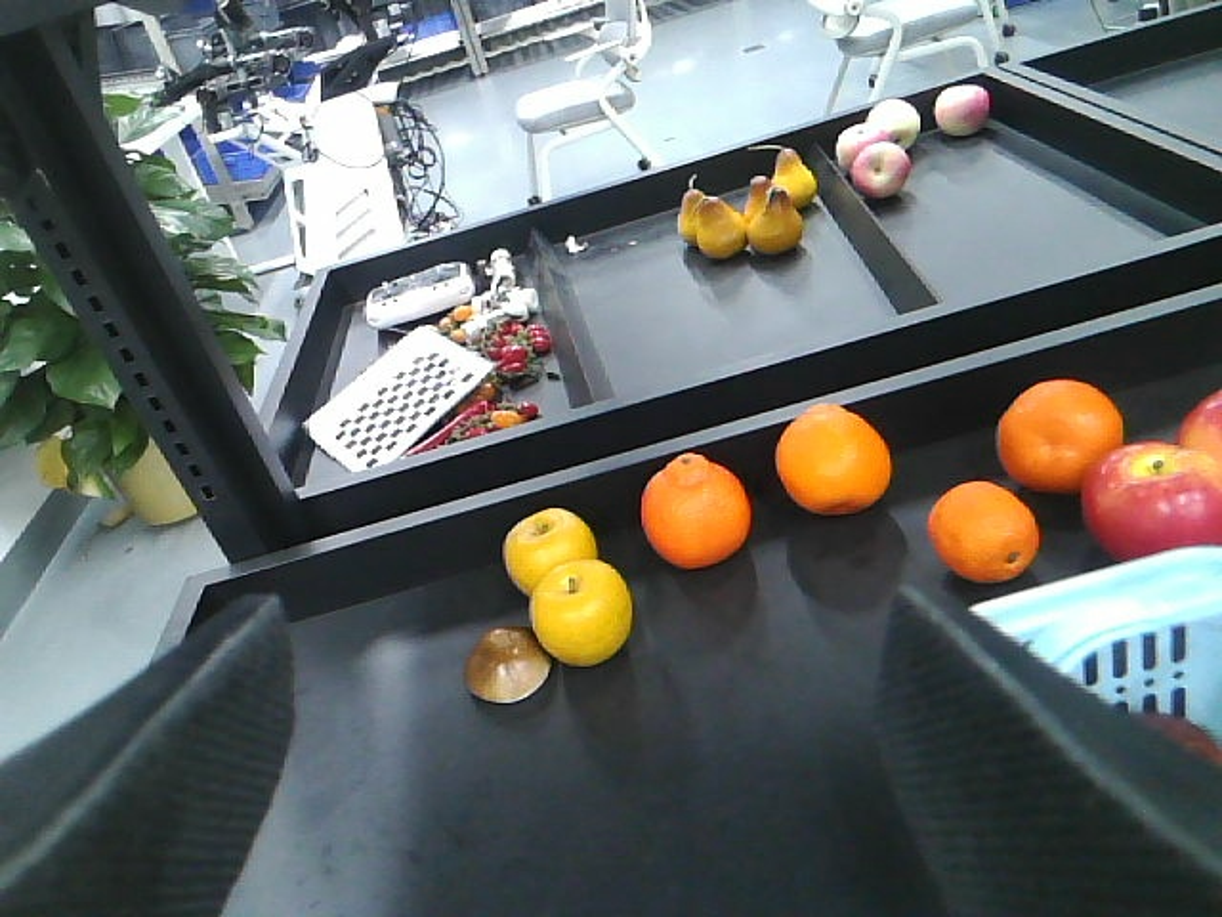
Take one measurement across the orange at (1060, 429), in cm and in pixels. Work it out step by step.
True size ≈ 9.2 cm
Opposite edges: (1014, 480), (1097, 390)
Size in the image = sqrt((1097 - 1014)^2 + (480 - 390)^2) = 122 px
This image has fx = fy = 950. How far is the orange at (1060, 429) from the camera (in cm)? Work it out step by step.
Depth = focal length * true size / size in the image = 950 * 9.2 / 122 = 71.6 cm
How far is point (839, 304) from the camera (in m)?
1.145
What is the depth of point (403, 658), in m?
0.814
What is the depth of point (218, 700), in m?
0.099
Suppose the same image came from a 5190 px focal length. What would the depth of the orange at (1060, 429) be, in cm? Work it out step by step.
Depth = focal length * true size / size in the image = 5190 * 9.2 / 122 = 391.4 cm
